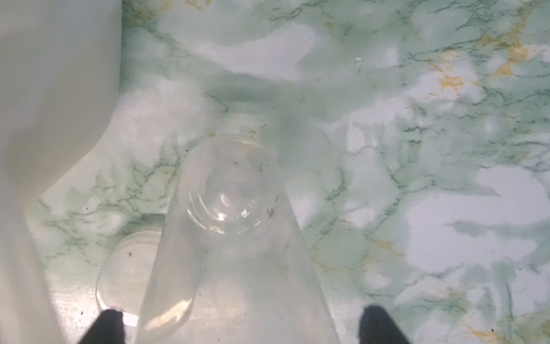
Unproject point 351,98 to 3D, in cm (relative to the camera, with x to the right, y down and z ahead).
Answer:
(4.3, -4.0, 24.7)

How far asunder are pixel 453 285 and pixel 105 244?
20.5cm

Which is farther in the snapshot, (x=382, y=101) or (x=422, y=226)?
(x=422, y=226)

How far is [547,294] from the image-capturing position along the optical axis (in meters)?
0.290

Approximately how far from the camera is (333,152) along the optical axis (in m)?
0.253

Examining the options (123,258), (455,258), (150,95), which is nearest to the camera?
(150,95)

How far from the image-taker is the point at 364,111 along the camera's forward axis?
9.82 inches

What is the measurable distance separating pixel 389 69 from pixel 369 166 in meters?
0.053

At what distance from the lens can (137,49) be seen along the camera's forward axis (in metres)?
0.226

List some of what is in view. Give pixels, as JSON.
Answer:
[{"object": "clear round lid", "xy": [126, 272]}, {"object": "empty-looking clear jar", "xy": [226, 245]}]

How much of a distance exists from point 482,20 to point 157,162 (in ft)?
0.644

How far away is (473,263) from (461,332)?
40mm

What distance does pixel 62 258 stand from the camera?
251 mm

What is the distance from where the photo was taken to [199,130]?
24.1 cm

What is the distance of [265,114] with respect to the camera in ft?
0.798

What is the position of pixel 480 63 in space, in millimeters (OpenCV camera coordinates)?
(114, -59, 250)

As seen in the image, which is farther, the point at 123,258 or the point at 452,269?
the point at 452,269

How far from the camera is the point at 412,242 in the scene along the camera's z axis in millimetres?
272
